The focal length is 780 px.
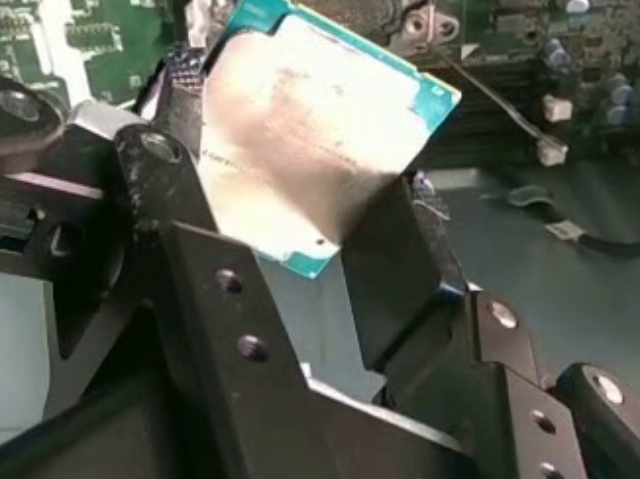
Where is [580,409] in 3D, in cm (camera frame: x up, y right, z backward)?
(-2.3, 3.6, -11.3)

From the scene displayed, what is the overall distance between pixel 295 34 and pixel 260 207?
3.6 cm

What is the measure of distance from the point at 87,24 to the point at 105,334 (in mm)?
215

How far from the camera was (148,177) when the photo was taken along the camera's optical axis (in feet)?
0.339

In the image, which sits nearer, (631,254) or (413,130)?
(413,130)

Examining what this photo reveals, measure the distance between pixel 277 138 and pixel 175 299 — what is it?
0.066m

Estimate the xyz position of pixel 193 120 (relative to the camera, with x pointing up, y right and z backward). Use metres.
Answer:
(0.020, -0.021, -0.127)

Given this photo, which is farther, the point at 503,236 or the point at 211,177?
the point at 503,236

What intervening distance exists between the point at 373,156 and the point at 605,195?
0.647 feet

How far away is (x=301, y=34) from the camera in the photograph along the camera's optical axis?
0.433ft

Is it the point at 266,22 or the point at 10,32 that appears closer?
the point at 266,22

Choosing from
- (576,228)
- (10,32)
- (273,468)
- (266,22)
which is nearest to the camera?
(273,468)

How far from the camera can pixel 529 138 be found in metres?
0.319

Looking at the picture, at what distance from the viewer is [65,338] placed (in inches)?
4.05

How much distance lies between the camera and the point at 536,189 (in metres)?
0.318

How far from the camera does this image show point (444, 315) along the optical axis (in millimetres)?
125

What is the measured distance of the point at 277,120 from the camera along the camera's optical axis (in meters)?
0.141

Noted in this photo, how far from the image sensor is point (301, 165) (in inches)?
5.80

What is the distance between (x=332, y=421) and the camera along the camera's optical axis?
8.6 centimetres

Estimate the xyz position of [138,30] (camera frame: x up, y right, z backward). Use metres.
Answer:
(0.078, -0.068, -0.283)

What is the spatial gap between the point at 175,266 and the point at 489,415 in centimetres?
4.2

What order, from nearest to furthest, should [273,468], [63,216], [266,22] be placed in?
[273,468] → [63,216] → [266,22]

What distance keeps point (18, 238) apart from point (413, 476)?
2.30 inches
